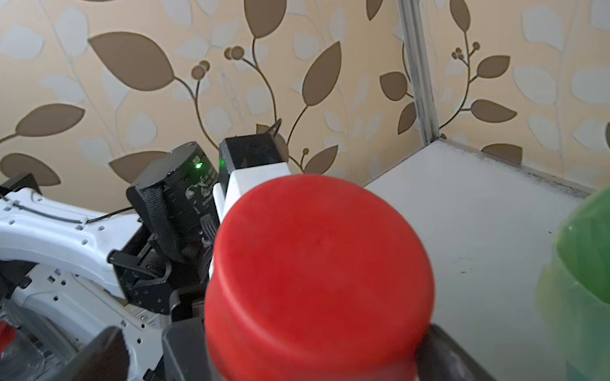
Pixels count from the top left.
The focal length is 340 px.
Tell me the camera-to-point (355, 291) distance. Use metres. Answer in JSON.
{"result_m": 0.090}
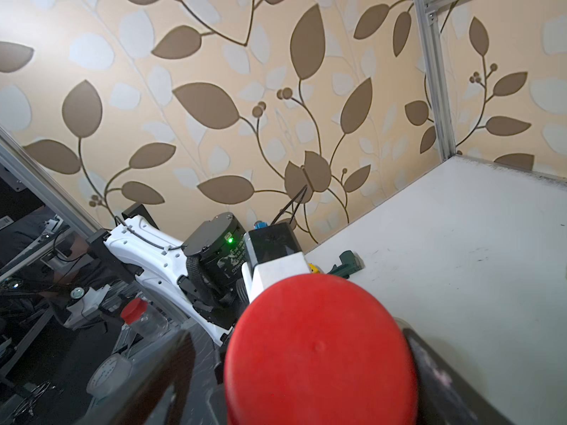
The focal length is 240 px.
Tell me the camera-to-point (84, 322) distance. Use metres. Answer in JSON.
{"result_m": 1.245}
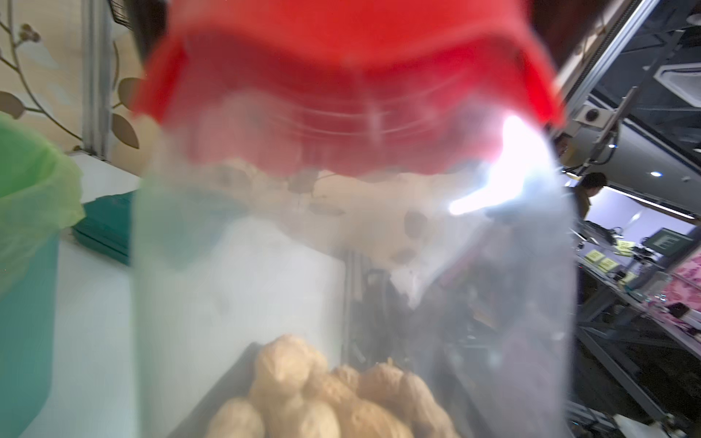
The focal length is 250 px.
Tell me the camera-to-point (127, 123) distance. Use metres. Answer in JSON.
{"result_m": 0.634}
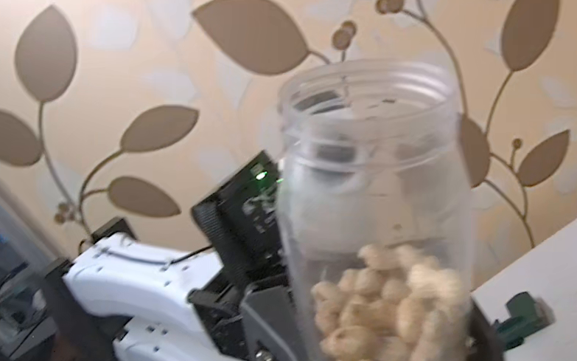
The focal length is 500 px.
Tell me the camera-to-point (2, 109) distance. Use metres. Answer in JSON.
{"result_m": 0.792}
